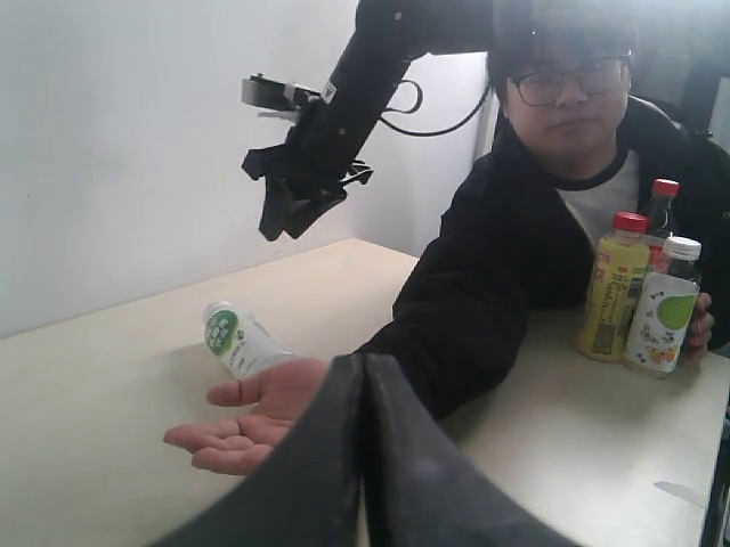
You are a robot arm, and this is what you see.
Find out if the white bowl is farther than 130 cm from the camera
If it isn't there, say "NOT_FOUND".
NOT_FOUND
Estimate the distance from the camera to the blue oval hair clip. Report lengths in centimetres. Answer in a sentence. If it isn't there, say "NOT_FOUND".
NOT_FOUND
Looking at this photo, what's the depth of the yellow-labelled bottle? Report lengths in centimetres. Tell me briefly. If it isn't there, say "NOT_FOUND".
Maybe 71 cm.
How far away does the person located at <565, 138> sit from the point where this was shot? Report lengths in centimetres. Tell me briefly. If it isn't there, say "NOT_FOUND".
68 cm, roughly.
